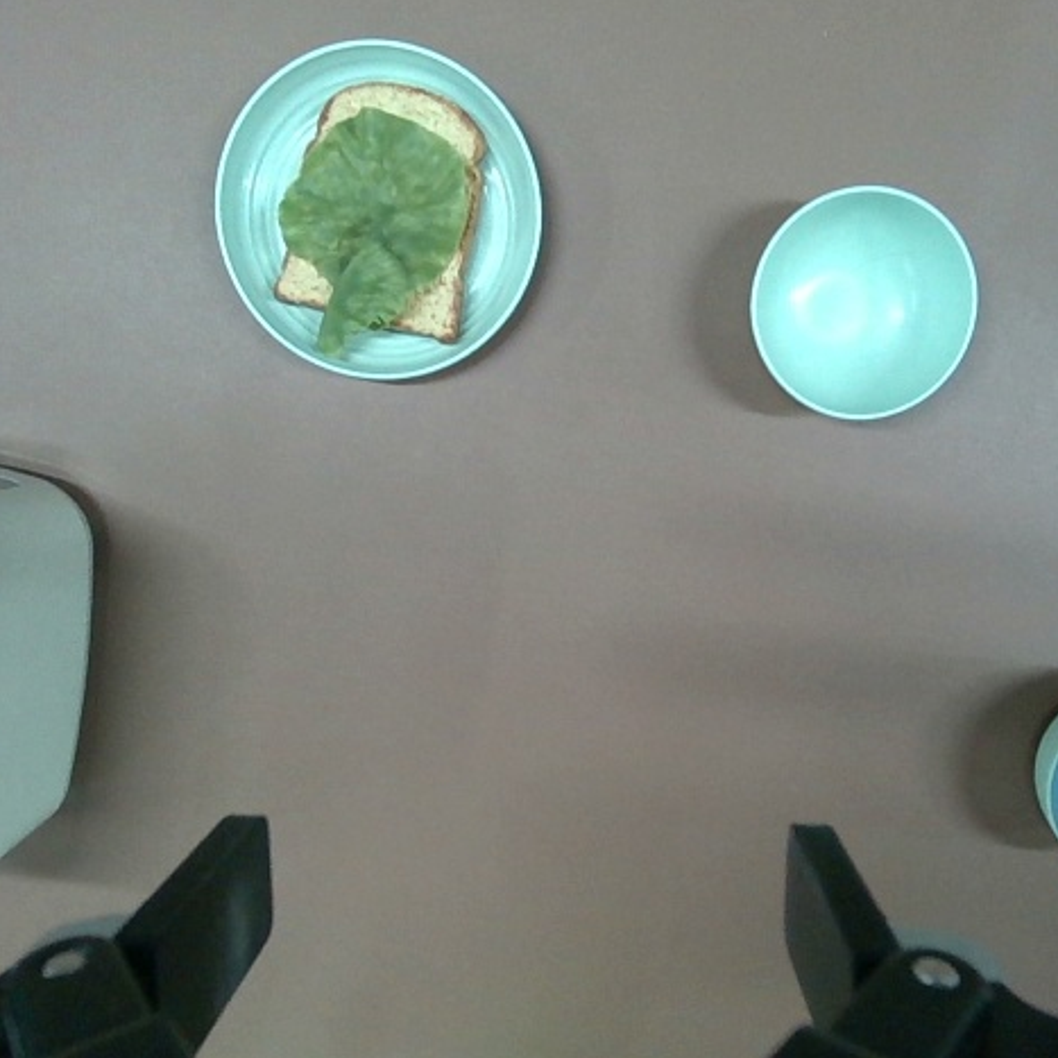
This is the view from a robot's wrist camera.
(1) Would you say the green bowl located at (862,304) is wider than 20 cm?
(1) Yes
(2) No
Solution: 2
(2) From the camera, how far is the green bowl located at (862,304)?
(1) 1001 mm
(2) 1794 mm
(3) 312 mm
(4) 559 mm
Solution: 4
